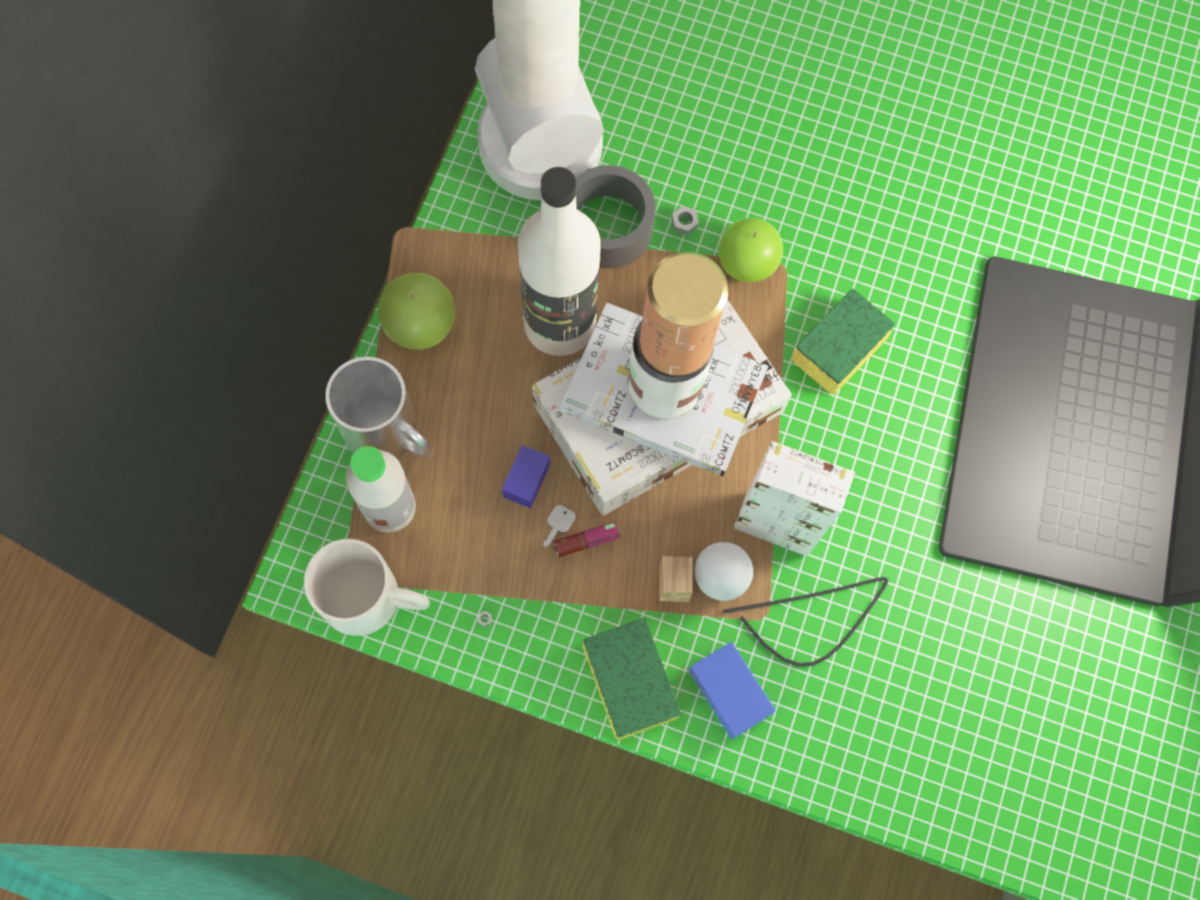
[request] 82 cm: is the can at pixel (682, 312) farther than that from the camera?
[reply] yes
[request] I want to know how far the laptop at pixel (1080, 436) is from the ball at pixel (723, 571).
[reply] 41 cm
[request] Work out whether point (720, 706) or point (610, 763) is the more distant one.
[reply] point (610, 763)
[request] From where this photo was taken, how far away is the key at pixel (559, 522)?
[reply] 134 cm
